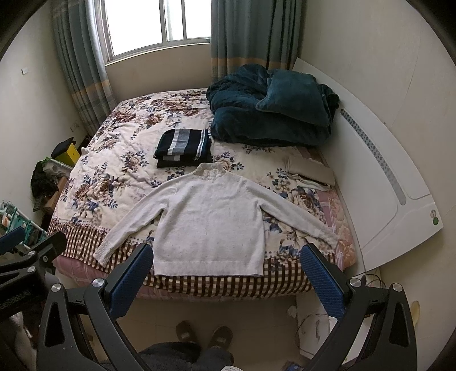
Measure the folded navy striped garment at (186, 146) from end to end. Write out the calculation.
Real size ~ 23.8 cm
Edges: (155, 148), (211, 146)
Apparent size = sqrt((211 - 155)**2 + (148 - 146)**2) = 56 px
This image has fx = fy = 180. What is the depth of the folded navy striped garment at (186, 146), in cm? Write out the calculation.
Distance = focal length * real size / apparent size = 180 * 23.8 / 56 = 76.5 cm
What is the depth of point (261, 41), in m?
0.938
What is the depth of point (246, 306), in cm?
75.5
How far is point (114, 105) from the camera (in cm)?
127.4
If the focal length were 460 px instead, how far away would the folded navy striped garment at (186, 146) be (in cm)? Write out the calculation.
Distance = focal length * real size / apparent size = 460 * 23.8 / 56 = 195.5 cm
